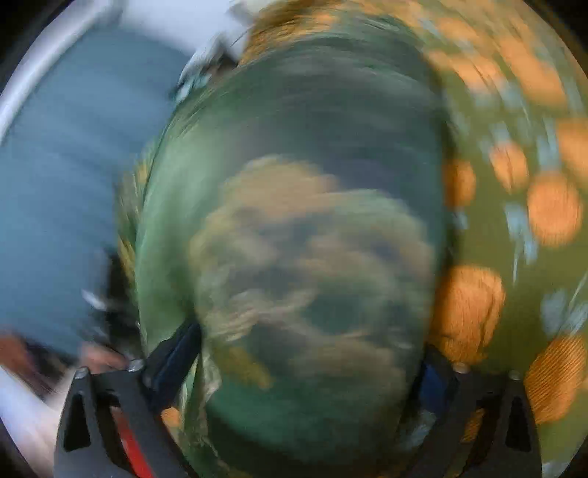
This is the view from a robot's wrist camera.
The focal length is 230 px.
What's the z-distance of point (439,377) from the camera? [cm] Tell me briefly. Point (439,377) lies at roughly 6 cm from the camera.
Is it point (467,374) or point (147,111) that's farther from the camera? Tell me briefly. Of the two, point (467,374) and point (147,111), the farther is point (147,111).
What's the range from the camera to point (150,136)? [cm] Tell me briefly. In camera coordinates, point (150,136) has a depth of 131 cm.
From the camera, how far is point (139,92)? [cm] Tell me briefly. The depth of point (139,92) is 114 cm.
Point (150,136) from point (439,377), distance? [cm] Tell me briefly. Measured in 3D, the distance from point (150,136) to point (439,377) is 196 cm.
